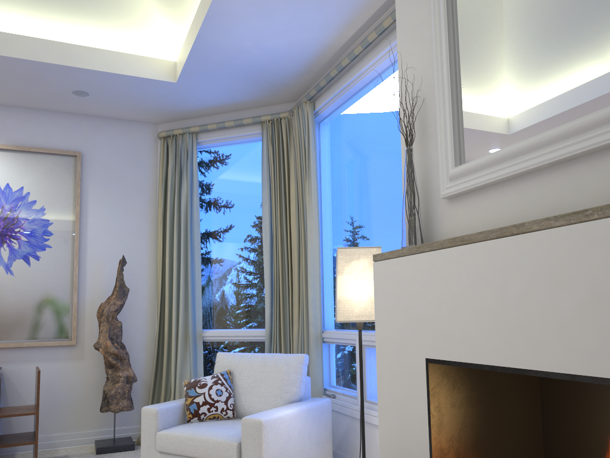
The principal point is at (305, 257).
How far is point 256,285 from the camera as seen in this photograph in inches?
157

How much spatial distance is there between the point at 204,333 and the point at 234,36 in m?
2.12

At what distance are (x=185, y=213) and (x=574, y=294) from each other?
3.33 m

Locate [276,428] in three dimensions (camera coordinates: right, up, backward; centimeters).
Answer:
(-13, -80, -248)

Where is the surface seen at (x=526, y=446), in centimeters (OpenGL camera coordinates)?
(73, -62, -174)

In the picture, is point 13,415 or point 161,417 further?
point 13,415

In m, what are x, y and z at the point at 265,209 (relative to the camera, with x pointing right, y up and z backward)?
(-0.29, 0.35, -3.87)

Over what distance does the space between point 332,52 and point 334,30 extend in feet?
0.80

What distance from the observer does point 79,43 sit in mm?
3464

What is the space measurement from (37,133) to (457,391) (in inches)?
144

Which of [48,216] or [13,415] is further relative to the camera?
[48,216]

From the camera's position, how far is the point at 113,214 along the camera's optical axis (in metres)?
4.12

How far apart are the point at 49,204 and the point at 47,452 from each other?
1.78 m

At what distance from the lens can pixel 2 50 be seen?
3168mm

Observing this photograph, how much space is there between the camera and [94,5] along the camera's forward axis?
3296mm

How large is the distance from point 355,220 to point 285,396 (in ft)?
3.68

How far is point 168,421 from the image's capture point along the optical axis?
279 cm

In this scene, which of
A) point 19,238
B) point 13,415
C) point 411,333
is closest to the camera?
point 411,333

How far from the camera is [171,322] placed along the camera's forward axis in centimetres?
407

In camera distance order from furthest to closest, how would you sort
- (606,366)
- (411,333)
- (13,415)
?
(13,415), (411,333), (606,366)

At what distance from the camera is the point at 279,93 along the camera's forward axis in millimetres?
3781

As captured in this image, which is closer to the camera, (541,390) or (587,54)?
(587,54)

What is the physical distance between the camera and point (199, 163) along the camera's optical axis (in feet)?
14.0
